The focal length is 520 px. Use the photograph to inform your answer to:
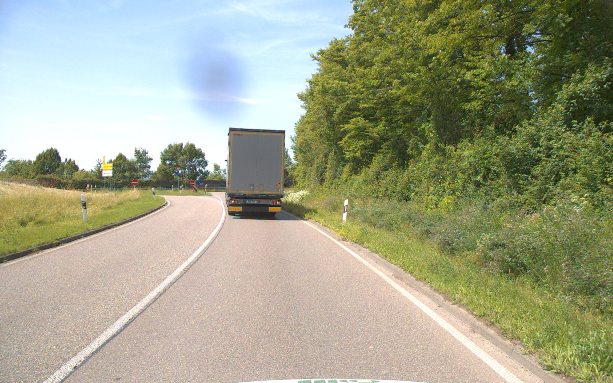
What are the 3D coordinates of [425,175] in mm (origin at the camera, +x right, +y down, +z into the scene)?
(4339, -485, 19631)

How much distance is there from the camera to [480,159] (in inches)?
586

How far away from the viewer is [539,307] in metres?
5.66

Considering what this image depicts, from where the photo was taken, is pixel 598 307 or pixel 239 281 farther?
pixel 239 281

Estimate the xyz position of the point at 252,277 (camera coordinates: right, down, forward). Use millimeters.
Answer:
(-995, 1426, 8646)

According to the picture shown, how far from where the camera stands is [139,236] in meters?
15.7

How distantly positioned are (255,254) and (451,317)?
623 centimetres

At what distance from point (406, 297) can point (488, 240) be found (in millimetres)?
3010

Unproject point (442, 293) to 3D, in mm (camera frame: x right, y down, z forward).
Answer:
(1831, 1397, 7207)

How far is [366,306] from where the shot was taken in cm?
679

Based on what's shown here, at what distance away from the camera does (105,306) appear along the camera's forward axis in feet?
21.6

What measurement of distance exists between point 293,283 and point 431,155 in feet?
44.5

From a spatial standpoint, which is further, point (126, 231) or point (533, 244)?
point (126, 231)

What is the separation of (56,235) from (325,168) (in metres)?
30.4

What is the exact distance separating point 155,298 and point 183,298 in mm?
374

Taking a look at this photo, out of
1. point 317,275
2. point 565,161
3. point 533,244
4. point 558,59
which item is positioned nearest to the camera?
point 533,244

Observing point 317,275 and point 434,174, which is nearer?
point 317,275

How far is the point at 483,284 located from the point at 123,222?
643 inches

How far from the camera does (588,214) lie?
28.4 feet

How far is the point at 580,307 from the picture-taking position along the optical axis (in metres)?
6.03

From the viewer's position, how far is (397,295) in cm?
747

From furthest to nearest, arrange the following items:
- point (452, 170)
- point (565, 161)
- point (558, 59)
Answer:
1. point (452, 170)
2. point (558, 59)
3. point (565, 161)

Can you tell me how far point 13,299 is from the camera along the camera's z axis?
7.05m
